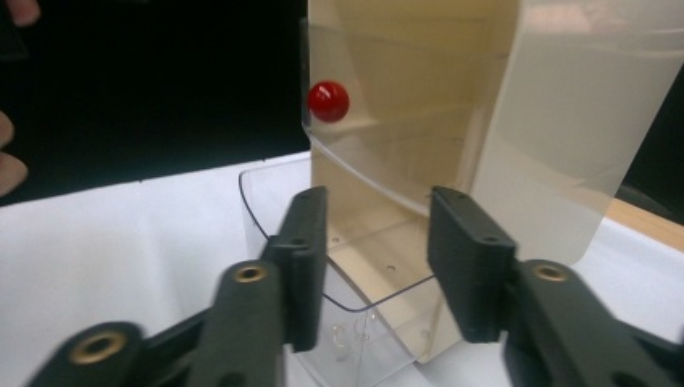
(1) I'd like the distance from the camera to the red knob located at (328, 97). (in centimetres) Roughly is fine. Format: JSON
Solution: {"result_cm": 14}
